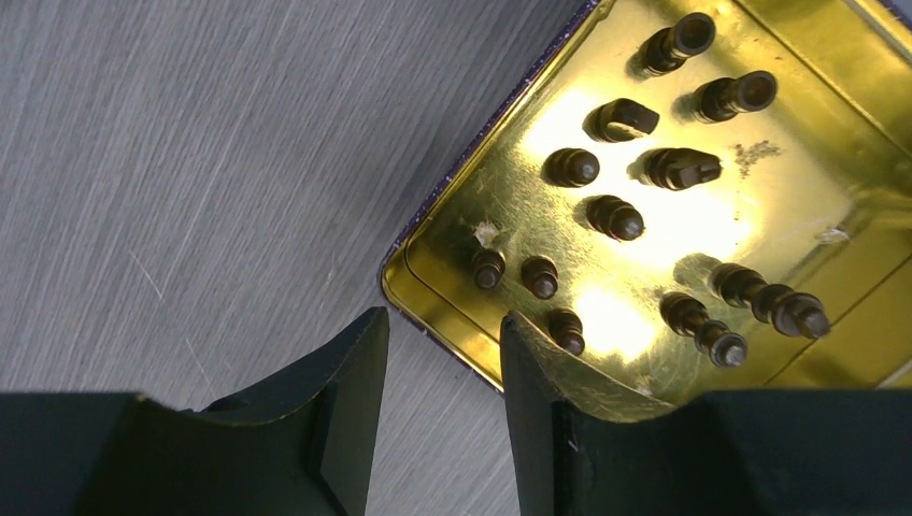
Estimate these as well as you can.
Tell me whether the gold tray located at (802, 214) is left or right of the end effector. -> right
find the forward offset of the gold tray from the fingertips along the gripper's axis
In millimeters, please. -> 57 millimeters
